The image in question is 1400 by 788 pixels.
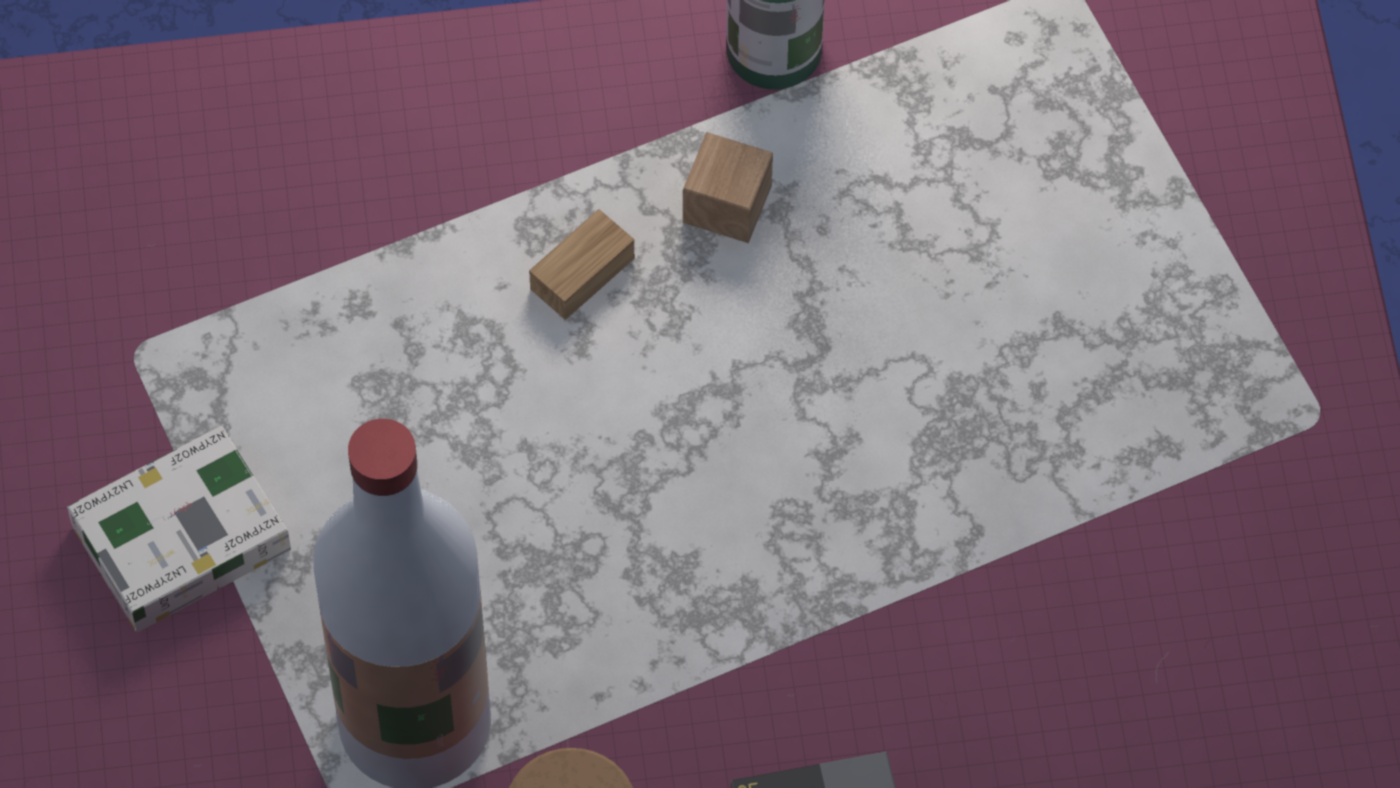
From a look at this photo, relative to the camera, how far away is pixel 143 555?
237.3cm

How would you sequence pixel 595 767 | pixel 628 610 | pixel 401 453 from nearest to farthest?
pixel 401 453
pixel 595 767
pixel 628 610

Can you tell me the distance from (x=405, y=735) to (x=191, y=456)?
0.211m

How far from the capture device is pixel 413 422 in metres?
2.436

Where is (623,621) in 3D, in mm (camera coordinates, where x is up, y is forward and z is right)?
(-114, 2385, -38)

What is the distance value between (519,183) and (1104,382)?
325 mm

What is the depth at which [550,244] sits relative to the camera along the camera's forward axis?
2.484 m

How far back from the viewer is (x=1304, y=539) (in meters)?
2.408

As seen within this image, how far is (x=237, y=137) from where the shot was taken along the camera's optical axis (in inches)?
98.92

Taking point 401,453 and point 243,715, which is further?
point 243,715

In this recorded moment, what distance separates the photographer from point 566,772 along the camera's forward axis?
2239 millimetres

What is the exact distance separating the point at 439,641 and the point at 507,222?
35.6 cm

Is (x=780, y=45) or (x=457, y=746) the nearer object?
(x=457, y=746)

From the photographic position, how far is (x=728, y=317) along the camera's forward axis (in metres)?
2.464

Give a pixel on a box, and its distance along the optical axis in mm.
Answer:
[179, 528], 2380 mm

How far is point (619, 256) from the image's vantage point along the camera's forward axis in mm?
2461

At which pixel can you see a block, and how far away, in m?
(582,264), 2.454 m

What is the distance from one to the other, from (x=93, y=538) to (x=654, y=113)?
38.4 cm

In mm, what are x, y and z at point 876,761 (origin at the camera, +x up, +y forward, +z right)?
(-179, 2320, 86)
